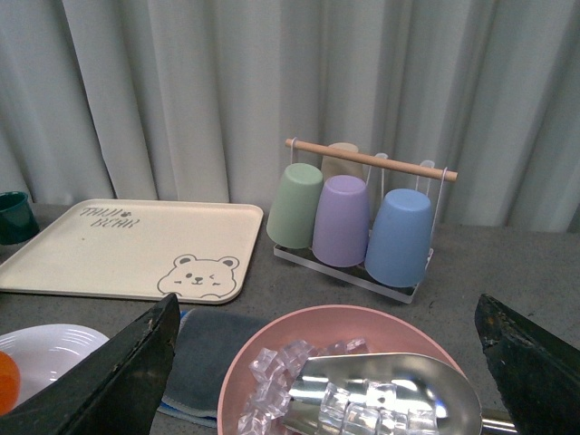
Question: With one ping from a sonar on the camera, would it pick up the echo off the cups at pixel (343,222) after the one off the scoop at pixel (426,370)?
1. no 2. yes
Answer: 2

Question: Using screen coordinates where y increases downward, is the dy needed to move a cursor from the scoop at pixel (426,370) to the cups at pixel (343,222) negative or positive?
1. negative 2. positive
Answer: 1

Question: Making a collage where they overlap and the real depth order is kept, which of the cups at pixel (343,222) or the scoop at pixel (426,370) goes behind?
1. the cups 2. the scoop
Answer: 1

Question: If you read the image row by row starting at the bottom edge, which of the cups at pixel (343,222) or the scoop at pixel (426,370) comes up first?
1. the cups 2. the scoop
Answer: 2

